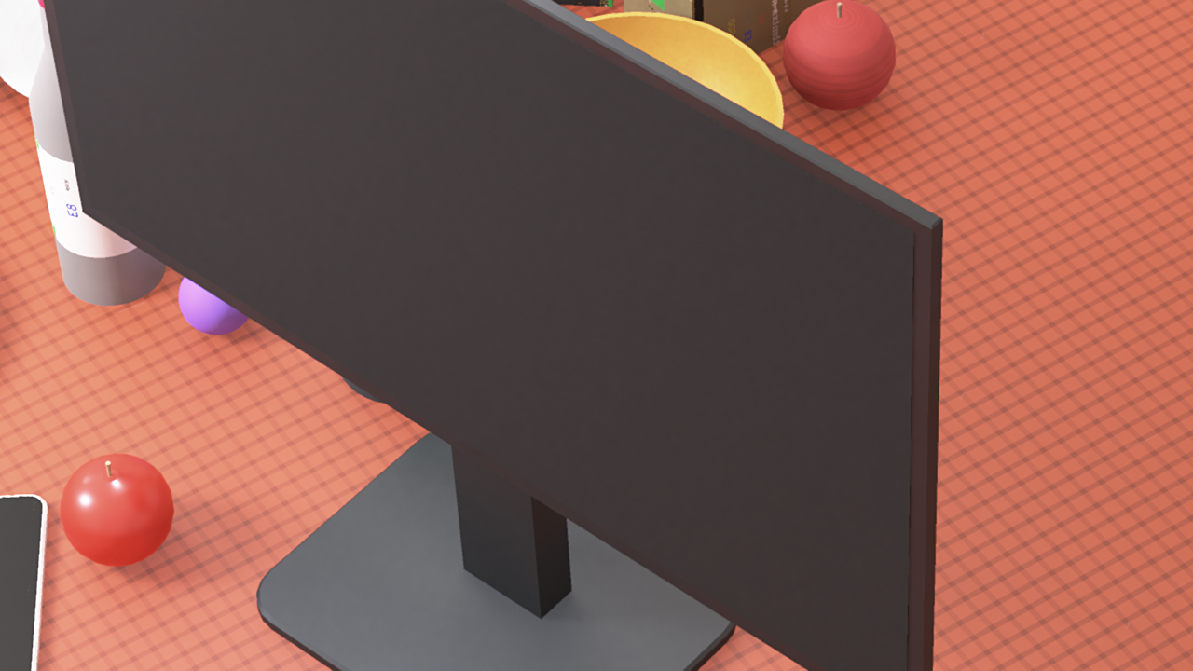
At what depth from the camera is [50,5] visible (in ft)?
7.275

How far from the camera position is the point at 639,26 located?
2520mm

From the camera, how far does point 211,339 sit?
2440 mm

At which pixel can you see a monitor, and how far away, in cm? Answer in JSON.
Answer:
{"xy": [542, 327], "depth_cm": 207.4}

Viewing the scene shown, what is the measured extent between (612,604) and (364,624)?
0.432ft

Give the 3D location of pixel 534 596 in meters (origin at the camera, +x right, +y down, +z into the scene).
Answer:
(-0.033, 0.138, 2.268)

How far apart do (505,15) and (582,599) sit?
0.456m

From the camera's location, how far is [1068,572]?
2297mm

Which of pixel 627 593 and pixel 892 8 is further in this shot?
pixel 892 8

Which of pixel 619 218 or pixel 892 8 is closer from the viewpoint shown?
pixel 619 218

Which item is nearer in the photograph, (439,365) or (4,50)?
(439,365)

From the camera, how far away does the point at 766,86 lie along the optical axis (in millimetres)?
2480

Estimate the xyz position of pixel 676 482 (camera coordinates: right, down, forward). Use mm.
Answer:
(38, 71, 2076)

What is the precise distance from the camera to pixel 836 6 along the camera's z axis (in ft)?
8.254

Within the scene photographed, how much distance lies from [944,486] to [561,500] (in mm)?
272

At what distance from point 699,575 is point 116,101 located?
0.400 m

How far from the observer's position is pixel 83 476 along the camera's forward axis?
2.303 meters

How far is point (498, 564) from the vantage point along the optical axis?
2274 mm
